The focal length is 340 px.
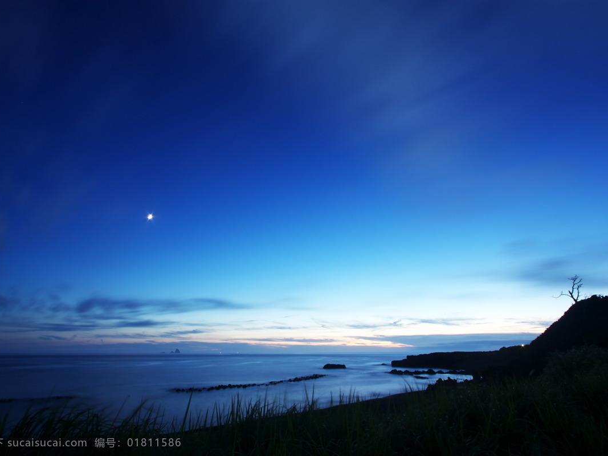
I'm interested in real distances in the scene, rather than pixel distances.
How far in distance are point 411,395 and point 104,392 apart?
3773 centimetres

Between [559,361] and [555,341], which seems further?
[555,341]

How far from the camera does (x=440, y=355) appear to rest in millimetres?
56097

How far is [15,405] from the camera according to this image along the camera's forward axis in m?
25.1

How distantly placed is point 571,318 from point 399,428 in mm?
25170

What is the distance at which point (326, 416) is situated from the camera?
6278 mm

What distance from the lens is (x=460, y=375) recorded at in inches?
1345

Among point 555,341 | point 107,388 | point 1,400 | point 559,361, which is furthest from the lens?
point 107,388

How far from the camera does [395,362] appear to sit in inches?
2707

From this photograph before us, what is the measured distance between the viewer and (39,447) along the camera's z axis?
405 centimetres

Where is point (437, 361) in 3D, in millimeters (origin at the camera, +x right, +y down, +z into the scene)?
(21813, 21923, 55673)

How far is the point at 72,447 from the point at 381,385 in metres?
35.4

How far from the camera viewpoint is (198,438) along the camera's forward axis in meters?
4.91

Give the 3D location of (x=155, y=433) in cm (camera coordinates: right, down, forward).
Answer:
(-217, 301, 487)

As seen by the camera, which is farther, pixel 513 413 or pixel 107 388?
pixel 107 388

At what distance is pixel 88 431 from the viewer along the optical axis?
446 centimetres

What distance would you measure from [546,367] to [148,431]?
516 inches

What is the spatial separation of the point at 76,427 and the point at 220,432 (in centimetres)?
211

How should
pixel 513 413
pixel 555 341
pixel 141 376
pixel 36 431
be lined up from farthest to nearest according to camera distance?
pixel 141 376, pixel 555 341, pixel 513 413, pixel 36 431

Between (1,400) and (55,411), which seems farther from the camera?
(1,400)

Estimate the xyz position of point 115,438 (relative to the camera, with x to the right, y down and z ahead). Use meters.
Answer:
(-2.59, 2.90, 4.58)

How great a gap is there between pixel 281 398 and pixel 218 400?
6.69 metres

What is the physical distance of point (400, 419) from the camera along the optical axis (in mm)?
5785
